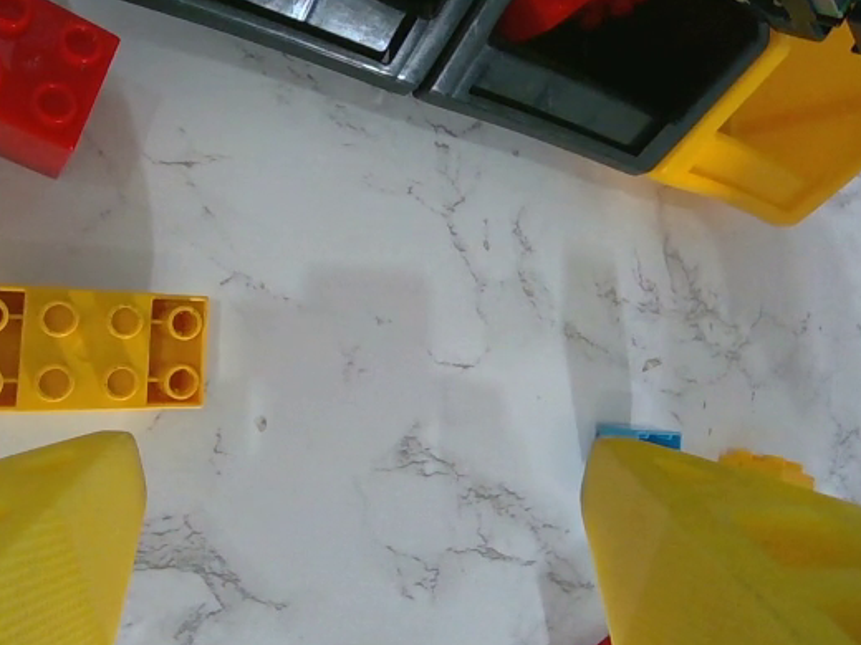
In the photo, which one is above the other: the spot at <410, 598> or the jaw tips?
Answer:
The jaw tips
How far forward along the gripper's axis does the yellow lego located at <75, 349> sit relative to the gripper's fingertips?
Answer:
~64 mm
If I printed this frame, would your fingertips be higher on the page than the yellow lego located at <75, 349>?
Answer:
No
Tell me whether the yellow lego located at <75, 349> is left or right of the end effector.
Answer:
Left
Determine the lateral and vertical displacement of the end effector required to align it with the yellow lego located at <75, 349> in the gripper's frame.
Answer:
Left by 75 mm, down by 28 mm
